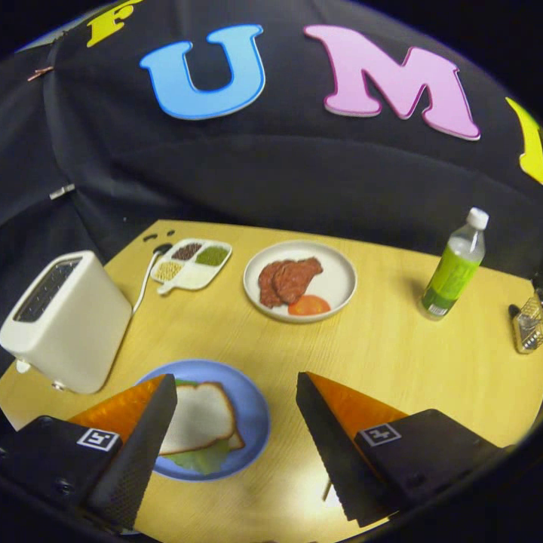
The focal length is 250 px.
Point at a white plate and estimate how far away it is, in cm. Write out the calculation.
Location: (333, 283)
Edges: (244, 277), (356, 285)
Span in pixels = √((356 - 244)² + (285 - 277)²) = 112 px
Actual span ≈ 20.8 cm
Depth = focal length · actual span / span in pixels = 250 · 20.8 / 112 = 46.4 cm
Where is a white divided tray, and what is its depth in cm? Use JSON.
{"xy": [196, 274], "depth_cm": 49.4}
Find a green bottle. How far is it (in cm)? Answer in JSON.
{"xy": [434, 304], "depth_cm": 30.6}
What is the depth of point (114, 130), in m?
0.558
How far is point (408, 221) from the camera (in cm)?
46.1
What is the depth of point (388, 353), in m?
0.304
